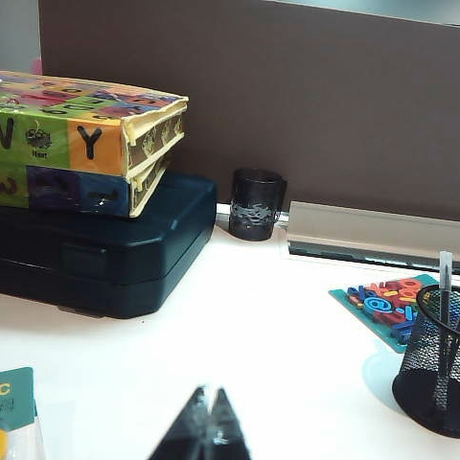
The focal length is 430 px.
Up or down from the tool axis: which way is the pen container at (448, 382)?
Down.
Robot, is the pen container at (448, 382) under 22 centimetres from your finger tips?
No.
